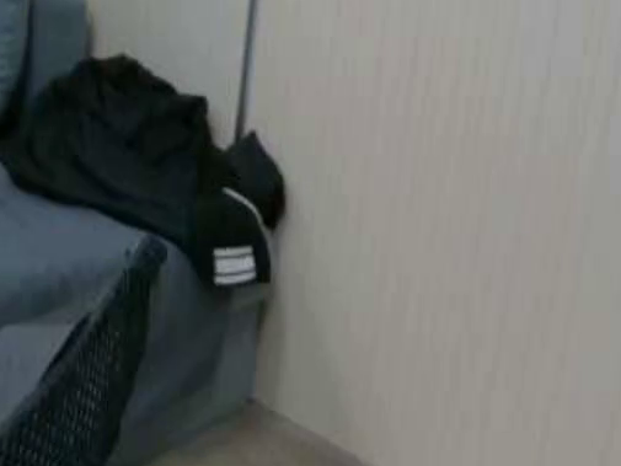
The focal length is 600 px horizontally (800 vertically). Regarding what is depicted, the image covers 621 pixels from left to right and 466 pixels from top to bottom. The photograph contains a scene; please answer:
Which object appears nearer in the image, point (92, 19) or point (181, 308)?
point (181, 308)

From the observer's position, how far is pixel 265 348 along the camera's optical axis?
1158 mm

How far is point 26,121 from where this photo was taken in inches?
48.04

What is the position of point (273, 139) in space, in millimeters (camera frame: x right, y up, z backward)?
(-62, 124, -1119)

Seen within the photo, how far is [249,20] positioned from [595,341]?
722 mm

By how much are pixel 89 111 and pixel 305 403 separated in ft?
1.805

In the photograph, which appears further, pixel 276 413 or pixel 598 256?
pixel 276 413

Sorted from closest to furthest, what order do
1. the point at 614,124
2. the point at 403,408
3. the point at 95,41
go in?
1. the point at 614,124
2. the point at 403,408
3. the point at 95,41

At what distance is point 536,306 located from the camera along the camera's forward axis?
0.869 metres

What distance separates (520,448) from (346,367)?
31.8 cm

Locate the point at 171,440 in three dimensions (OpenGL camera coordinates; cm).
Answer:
(-22.3, -25.5, -100.1)

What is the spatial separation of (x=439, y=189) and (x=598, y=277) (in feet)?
0.849

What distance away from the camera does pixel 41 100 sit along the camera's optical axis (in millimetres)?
1231

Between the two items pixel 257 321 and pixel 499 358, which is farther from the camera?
pixel 257 321

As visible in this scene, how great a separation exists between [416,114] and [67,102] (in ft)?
2.133

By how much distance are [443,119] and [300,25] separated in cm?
29.4

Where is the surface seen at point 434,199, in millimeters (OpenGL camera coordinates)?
(199, 38, -953)

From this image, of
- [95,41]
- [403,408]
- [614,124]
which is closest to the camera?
[614,124]

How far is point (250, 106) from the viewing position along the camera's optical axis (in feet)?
3.754

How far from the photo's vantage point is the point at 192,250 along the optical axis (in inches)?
36.54

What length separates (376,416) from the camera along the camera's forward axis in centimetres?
102.8

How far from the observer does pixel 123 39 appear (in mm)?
1306

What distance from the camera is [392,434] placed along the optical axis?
3.324 feet
